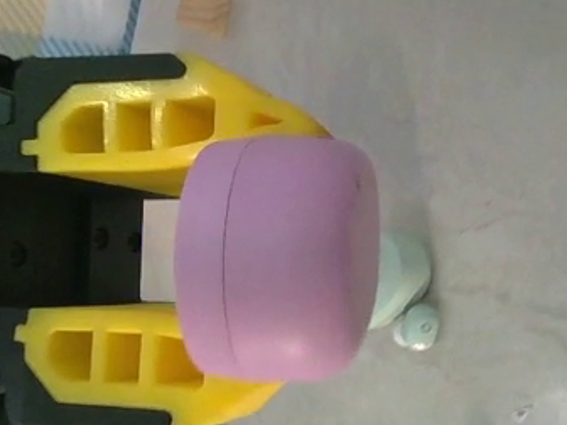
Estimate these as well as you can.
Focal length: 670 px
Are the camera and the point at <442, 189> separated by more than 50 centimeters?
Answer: no
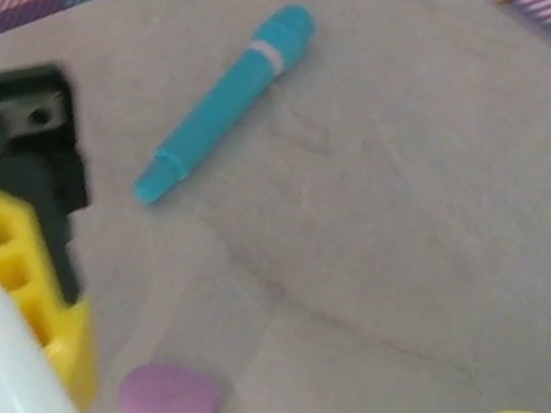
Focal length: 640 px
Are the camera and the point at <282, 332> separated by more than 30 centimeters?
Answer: yes
